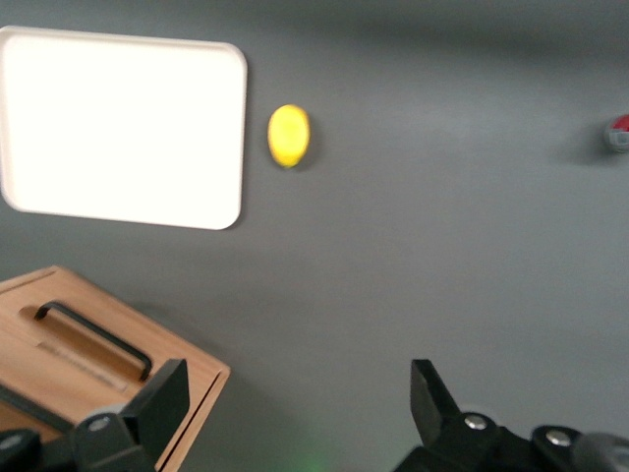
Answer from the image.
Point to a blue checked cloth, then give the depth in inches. This photo doesn't show any blue checked cloth.
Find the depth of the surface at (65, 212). 23.7 inches
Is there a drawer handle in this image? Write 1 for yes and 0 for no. 1
